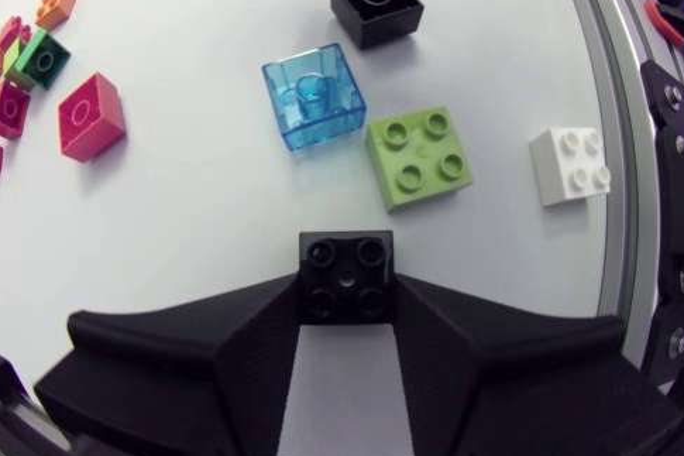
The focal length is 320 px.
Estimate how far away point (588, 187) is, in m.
0.110
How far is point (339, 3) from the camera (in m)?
0.127
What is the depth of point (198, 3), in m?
0.147
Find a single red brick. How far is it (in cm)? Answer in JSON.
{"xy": [93, 115], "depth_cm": 11.5}
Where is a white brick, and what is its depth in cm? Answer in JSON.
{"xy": [571, 164], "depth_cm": 11.2}
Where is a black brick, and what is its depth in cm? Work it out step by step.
Position in the image: (347, 268)
Opposite edges: (346, 232), (346, 324)
Size in pixels = 324 − 232 = 92 px
Physical size ≈ 3.1 cm
Depth = focal length × physical size / size in pixels = 320 × 3.1 / 92 = 10.8 cm
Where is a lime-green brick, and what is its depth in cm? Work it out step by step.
Position in the image: (419, 157)
Opposite edges: (403, 114), (429, 196)
Size in pixels = √((429 − 403)² + (196 − 114)²) = 86 px
Physical size ≈ 3.1 cm
Depth = focal length × physical size / size in pixels = 320 × 3.1 / 86 = 11.5 cm
